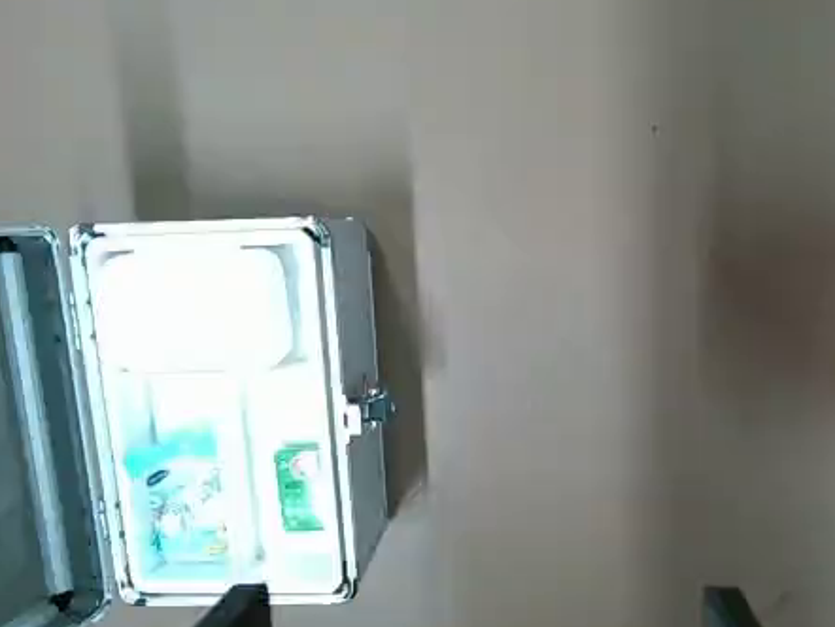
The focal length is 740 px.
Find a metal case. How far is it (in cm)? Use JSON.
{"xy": [59, 369], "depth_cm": 45.5}
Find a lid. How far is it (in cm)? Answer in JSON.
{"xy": [12, 561], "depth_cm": 44.1}
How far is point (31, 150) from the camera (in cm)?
54.9
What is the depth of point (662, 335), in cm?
56.9
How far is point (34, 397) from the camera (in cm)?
45.1
